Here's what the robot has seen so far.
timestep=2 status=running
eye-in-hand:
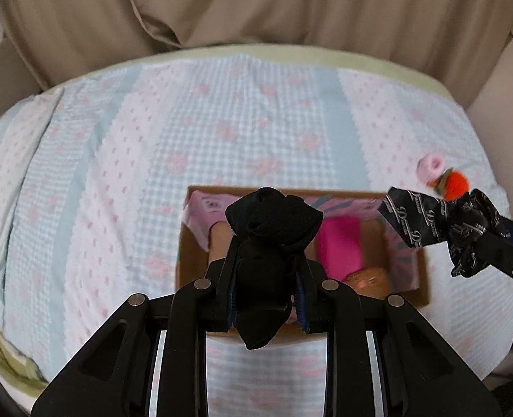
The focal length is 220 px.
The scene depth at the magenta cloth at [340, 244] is 311 millimetres.
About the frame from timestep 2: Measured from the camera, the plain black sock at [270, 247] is 103 millimetres away.
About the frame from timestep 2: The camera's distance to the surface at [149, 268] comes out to 339 millimetres.
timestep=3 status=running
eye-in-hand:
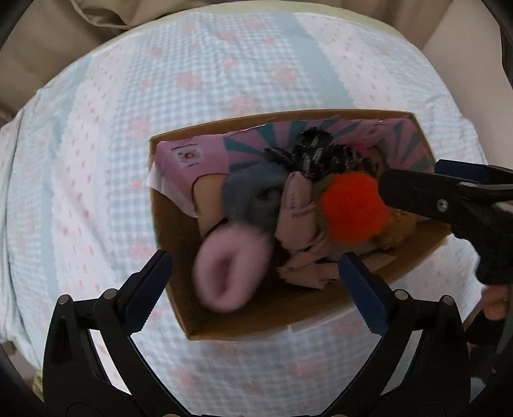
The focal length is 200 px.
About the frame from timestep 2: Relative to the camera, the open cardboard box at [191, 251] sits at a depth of 283 millimetres.
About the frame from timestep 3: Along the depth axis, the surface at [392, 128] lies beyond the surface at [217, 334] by 77 millimetres.
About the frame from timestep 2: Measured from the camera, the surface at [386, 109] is 500 millimetres away.
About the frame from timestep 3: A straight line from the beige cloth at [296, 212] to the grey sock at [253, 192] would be 41 millimetres long.
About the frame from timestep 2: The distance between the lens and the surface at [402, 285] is 268 millimetres.
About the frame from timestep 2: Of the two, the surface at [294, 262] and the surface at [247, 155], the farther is the surface at [247, 155].
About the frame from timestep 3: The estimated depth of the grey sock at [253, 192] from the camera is 175 millimetres.
